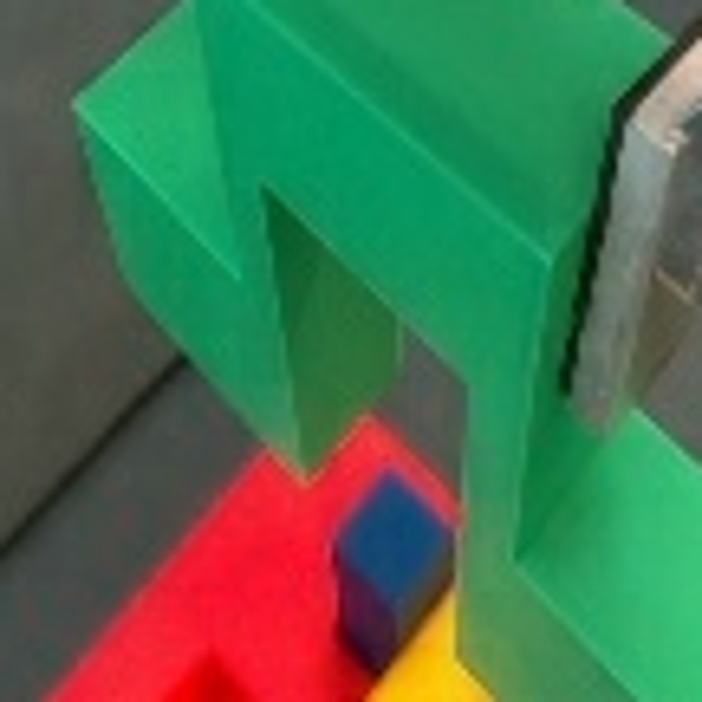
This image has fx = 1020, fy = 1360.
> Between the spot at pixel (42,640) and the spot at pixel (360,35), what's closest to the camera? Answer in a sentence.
Looking at the spot at pixel (42,640) and the spot at pixel (360,35), what sits nearer the lens is the spot at pixel (360,35).
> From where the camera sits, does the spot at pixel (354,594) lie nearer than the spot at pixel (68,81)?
yes
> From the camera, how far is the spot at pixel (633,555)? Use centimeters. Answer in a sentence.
The spot at pixel (633,555) lies at roughly 17.1 cm from the camera.
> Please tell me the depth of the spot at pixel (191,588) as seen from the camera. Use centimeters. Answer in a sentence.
The camera is separated from the spot at pixel (191,588) by 39.6 cm.
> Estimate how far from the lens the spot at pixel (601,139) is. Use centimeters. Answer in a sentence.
The depth of the spot at pixel (601,139) is 13.0 cm.
